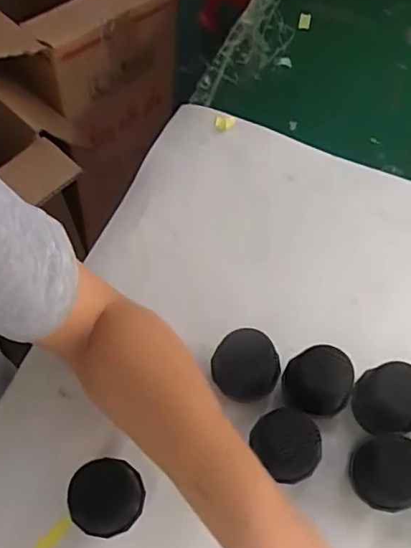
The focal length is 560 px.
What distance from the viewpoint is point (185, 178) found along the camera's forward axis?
51.9 cm

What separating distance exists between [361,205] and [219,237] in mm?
130

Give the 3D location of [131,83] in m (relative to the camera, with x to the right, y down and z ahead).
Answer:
(-0.135, -0.346, 1.052)

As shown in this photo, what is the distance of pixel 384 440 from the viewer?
0.365m

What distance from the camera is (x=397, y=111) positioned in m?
0.552

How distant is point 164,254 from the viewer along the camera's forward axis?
0.482 metres

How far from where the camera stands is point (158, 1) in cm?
99.5

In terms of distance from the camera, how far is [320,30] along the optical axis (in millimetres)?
630

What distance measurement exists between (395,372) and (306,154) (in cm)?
24.1

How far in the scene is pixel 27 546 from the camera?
37.1 centimetres

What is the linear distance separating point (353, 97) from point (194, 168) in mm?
179

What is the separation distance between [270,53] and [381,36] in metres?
0.121

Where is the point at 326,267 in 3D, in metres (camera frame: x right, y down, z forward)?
(0.100, -0.005, 0.464)

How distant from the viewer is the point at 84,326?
353 millimetres

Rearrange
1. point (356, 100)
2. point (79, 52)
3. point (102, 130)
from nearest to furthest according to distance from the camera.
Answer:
point (356, 100) < point (79, 52) < point (102, 130)

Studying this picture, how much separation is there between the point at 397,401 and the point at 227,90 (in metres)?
0.363

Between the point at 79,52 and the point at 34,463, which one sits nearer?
the point at 34,463

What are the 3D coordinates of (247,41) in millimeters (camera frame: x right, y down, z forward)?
(45, -247, 618)

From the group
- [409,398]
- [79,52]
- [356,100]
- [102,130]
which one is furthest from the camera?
[102,130]

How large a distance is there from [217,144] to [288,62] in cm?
13.9

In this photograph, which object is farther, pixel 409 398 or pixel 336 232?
pixel 336 232

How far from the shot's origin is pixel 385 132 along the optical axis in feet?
1.756
